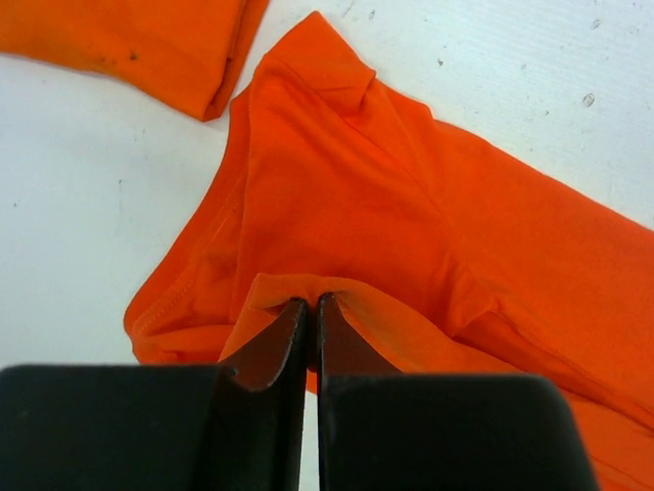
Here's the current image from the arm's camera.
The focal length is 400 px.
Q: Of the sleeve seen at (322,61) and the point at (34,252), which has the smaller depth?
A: The sleeve seen at (322,61).
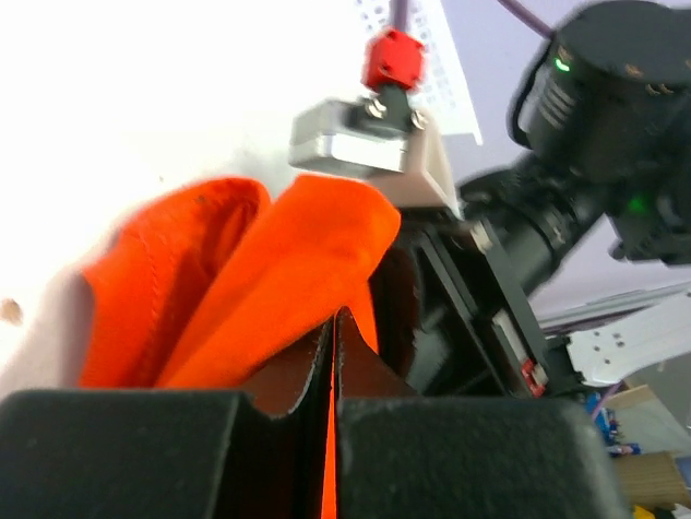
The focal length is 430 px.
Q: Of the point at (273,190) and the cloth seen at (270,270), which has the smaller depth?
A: The cloth seen at (270,270).
